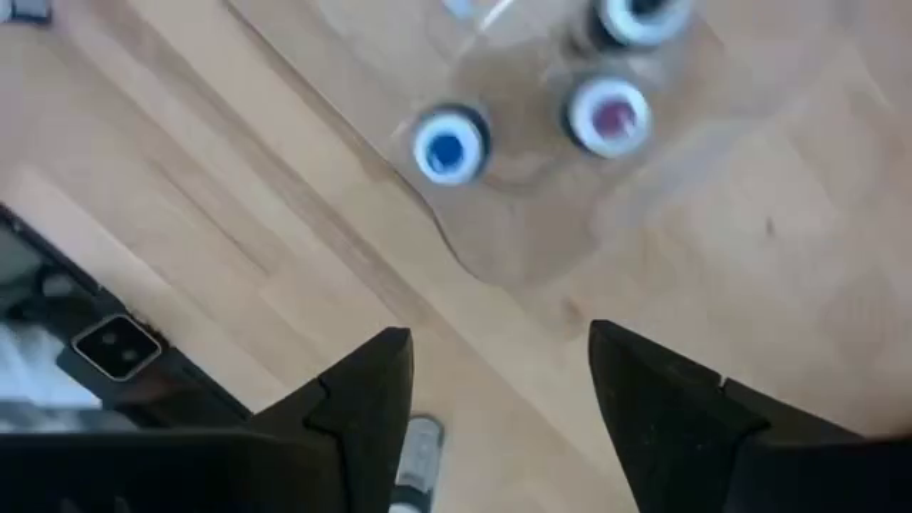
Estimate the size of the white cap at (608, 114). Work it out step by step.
Real size ≈ 4.5 cm
Opposite edges: (591, 80), (627, 152)
Size in pixels = √((627 - 591)² + (152 - 80)²) = 80 px
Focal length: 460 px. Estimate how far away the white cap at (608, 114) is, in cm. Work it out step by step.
Depth = focal length · real size / size in pixels = 460 · 4.5 / 80 = 25.9 cm
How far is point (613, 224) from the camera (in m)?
0.282
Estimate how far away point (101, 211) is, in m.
0.313
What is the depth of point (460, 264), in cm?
30.2
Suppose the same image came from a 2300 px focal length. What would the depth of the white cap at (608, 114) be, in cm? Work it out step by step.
Depth = focal length · real size / size in pixels = 2300 · 4.5 / 80 = 129.4 cm
